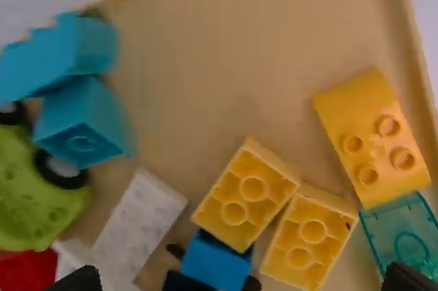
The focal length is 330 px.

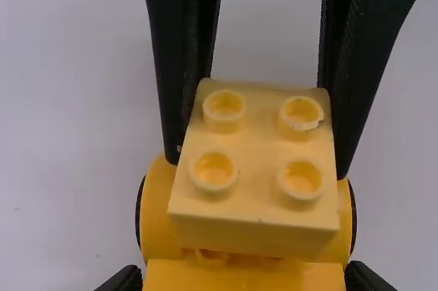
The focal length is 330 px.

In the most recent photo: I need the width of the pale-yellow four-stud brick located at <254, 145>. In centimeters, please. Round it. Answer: My estimate is 3 cm.
